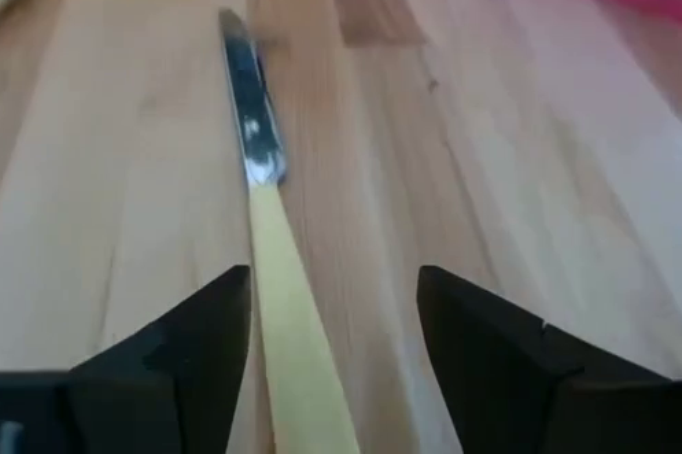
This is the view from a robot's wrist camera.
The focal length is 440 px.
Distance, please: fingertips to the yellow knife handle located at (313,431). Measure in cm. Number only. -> 3.8
